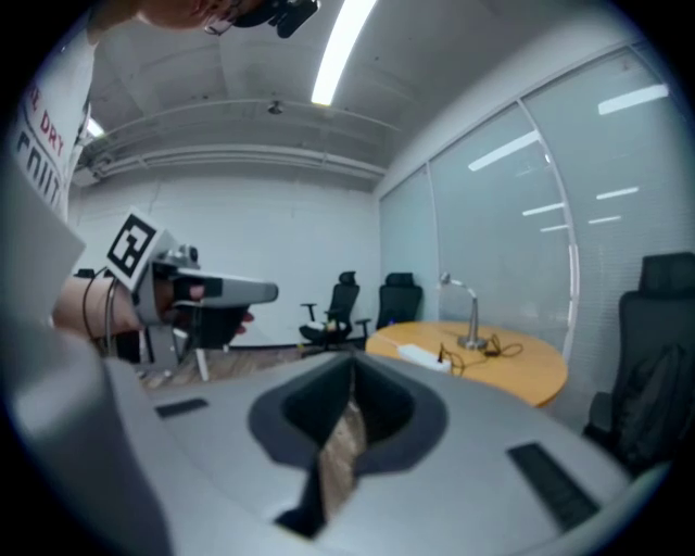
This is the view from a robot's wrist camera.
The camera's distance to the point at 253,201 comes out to 2.19 meters.
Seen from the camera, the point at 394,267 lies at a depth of 2.24 meters.
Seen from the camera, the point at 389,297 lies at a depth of 1.90 meters.
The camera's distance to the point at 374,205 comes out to 2.78 meters.
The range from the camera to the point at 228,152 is 1.61 meters.
